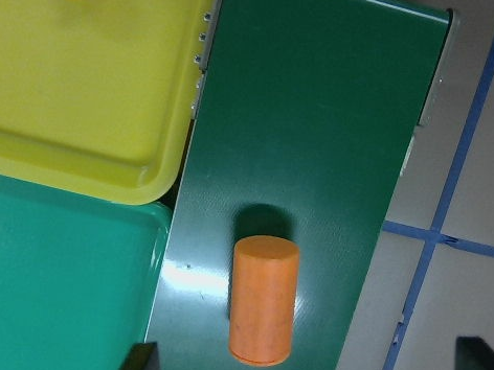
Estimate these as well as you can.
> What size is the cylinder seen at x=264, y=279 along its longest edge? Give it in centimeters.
9
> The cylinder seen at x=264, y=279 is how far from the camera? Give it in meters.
0.33
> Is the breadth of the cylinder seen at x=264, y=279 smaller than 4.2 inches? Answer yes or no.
Yes
